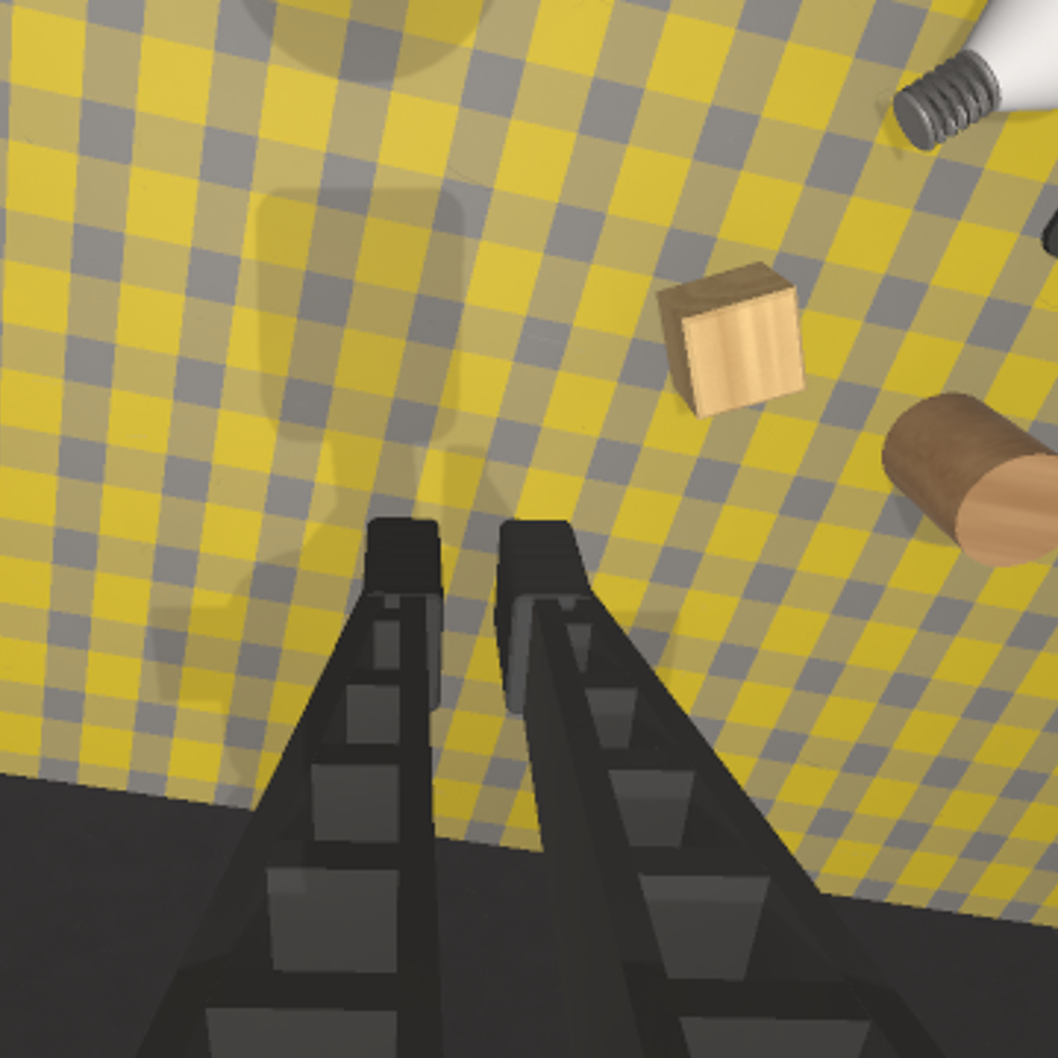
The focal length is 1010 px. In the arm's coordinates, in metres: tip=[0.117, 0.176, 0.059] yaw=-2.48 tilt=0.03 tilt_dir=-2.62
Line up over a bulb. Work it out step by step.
Bulb: at (1033, 63)
Going straight down, the gripper lands at: (420, 287)
Gap right in the image ~ 0.136 m
Gap up in the image ~ 0.060 m
Image right, in the arm's axes = (cos(yaw), sin(yaw)) = (cos(-2.48), sin(-2.48)) = (-0.789, -0.614)
Image up, in the arm's axes = (-sin(yaw), cos(yaw)) = (0.614, -0.789)
Move = gap right * image right + gap up * image up = 0.136 * (-0.789, -0.614) + 0.060 * (0.614, -0.789) = (-0.070, -0.131) m
New position = tip + move = (0.117, 0.176) + (-0.070, -0.131) = (0.047, 0.045) m
Length of the move = sqrt((-0.070)**2 + (-0.131)**2) = 0.149 m
Already lined up (within 0.02 m)? 0.149 >= 0.02, so no
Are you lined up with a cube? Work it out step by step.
Cube: at (733, 339)
Going straight down, the gripper lands at: (420, 287)
Gap right in the image ~ 0.080 m
Gap up in the image ~ -0.005 m
Image right, in the arm's axes = (cos(yaw), sin(yaw)) = (cos(-2.48), sin(-2.48)) = (-0.789, -0.614)
Image up, in the arm's axes = (-sin(yaw), cos(yaw)) = (0.614, -0.789)
Move = gap right * image right + gap up * image up = 0.080 * (-0.789, -0.614) + (-0.005) * (0.614, -0.789) = (-0.066, -0.045) m
New position = tip + move = (0.117, 0.176) + (-0.066, -0.045) = (0.051, 0.131) m
Length of the move = sqrt((-0.066)**2 + (-0.045)**2) = 0.080 m
Lined up (within 0.02 m)? 0.080 >= 0.02, so no
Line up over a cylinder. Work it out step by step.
Cylinder: at (983, 480)
Going straight down, the gripper lands at: (420, 287)
Gap right in the image ~ 0.147 m
Gap up in the image ~ -0.038 m
Image right, in the arm's axes = (cos(yaw), sin(yaw)) = (cos(-2.48), sin(-2.48)) = (-0.789, -0.614)
Image up, in the arm's axes = (-sin(yaw), cos(yaw)) = (0.614, -0.789)
Move = gap right * image right + gap up * image up = 0.147 * (-0.789, -0.614) + (-0.038) * (0.614, -0.789) = (-0.139, -0.060) m
New position = tip + move = (0.117, 0.176) + (-0.139, -0.060) = (-0.022, 0.116) m
Length of the move = sqrt((-0.139)**2 + (-0.060)**2) = 0.151 m
Already lined up (within 0.02 m)? 0.151 >= 0.02, so no
